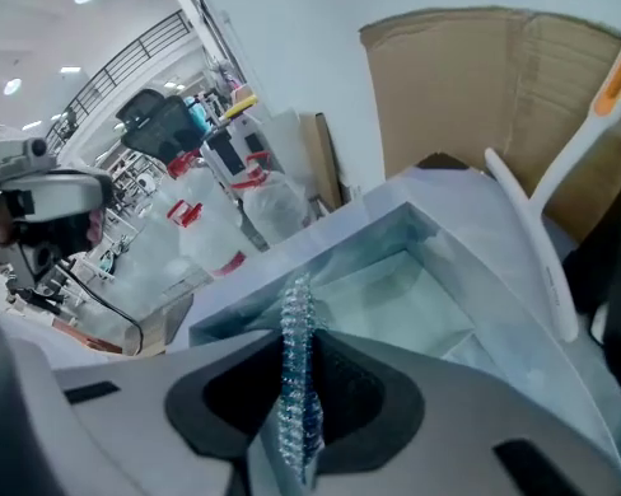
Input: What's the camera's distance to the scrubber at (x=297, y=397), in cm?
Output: Looks like 8.8 cm.
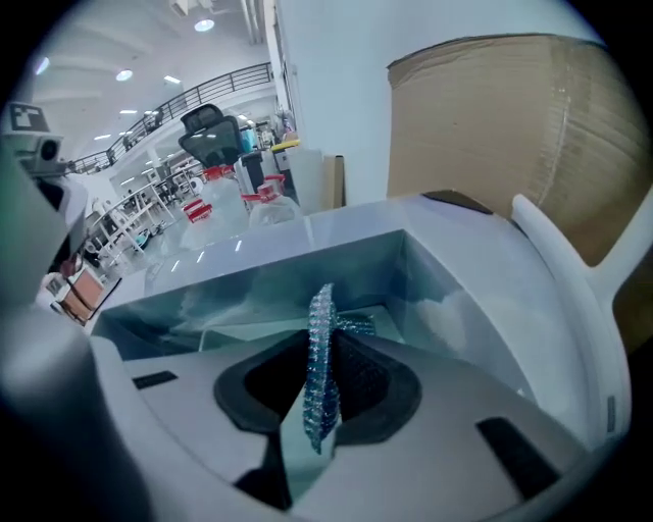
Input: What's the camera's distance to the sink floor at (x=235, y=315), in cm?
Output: Looks like 12.0 cm.
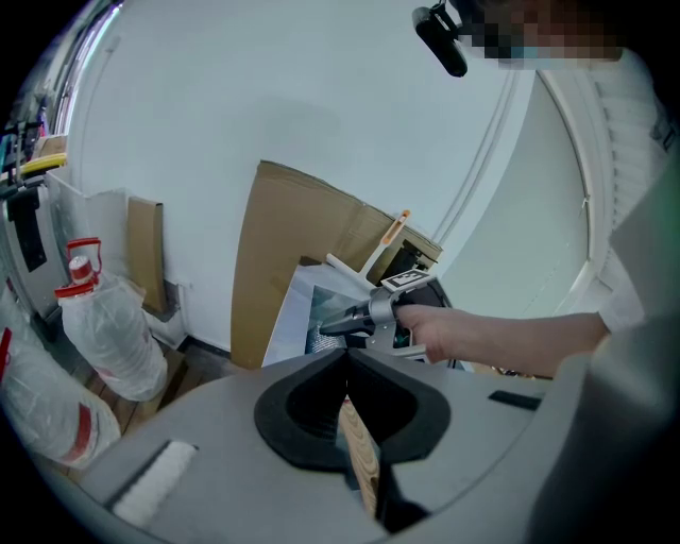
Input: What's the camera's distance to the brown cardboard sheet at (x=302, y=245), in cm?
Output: Looks like 46.3 cm.
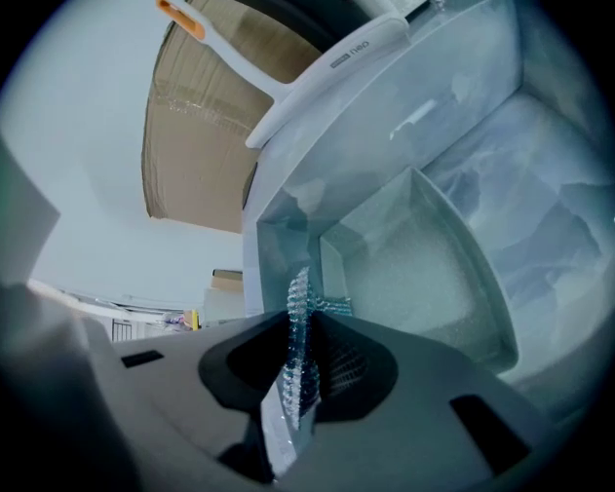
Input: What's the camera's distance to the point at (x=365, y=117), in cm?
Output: Looks like 8.5 cm.
